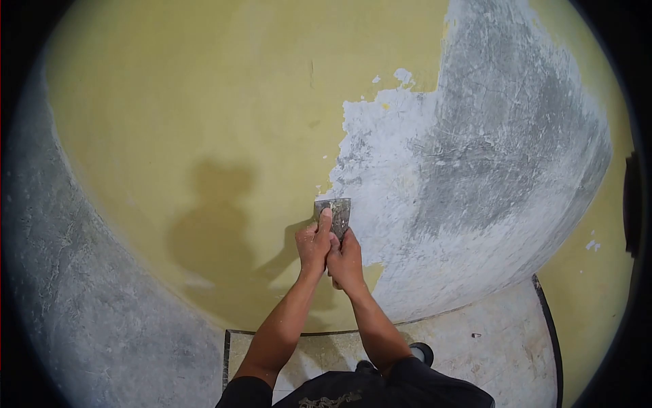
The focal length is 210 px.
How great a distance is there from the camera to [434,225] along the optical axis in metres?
0.481

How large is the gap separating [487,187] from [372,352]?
0.472 metres

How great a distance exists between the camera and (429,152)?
1.097ft

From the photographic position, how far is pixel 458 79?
23.5cm

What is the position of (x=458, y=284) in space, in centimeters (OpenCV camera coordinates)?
(69.8, 41.1, 84.2)

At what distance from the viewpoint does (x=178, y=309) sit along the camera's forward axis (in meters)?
0.757

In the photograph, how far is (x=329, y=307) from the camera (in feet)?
3.533

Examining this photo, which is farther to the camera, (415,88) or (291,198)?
(291,198)

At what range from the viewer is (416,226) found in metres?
0.482

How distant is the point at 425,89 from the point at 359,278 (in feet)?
1.114

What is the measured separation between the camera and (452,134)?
1.005 ft

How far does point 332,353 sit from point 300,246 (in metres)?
1.247

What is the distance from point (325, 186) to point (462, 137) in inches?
11.13

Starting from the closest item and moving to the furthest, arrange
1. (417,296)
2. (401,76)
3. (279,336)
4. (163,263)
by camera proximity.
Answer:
(401,76) < (279,336) < (163,263) < (417,296)

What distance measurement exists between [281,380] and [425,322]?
1126 millimetres

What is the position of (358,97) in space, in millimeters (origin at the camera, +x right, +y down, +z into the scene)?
(54, -156, 271)

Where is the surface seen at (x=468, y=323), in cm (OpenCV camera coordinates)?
(119.5, 96.3, 117.3)

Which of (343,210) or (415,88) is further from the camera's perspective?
(343,210)

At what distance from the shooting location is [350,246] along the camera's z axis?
0.368 meters

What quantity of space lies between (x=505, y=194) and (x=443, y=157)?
30.2 centimetres

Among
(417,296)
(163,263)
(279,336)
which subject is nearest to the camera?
(279,336)

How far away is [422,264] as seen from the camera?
623 millimetres
